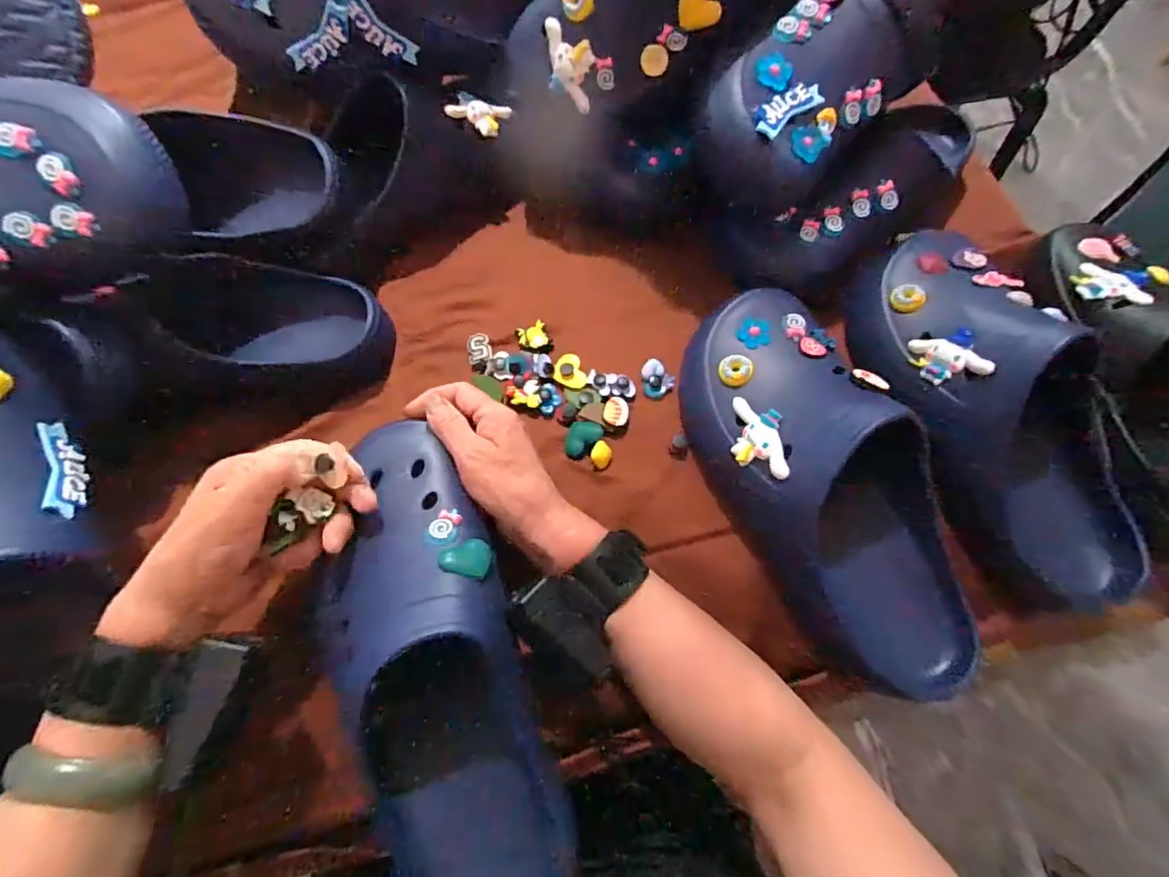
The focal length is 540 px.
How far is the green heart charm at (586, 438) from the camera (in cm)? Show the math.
Edges: (564, 436), (604, 436)
Physical size ≈ 3.0 cm
Size in the image = 604 - 564 = 40 px
Distance = focal length * physical size / size in the image = 540 * 3.0 / 40 = 40.5 cm
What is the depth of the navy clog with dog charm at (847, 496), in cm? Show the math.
Edges: (715, 309), (959, 691)
Physical size ≈ 30.8 cm
Size in the image = sqrt((959 - 715)^2 + (691 - 309)^2) = 453 px
Distance = focal length * physical size / size in the image = 540 * 30.8 / 453 = 36.7 cm
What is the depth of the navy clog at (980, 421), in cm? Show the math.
Edges: (907, 234), (1125, 600)
Physical size ≈ 30.3 cm
Size in the image = sqrt((1125 - 907)^2 + (600 - 234)^2) = 426 px
Distance = focal length * physical size / size in the image = 540 * 30.3 / 426 = 38.4 cm
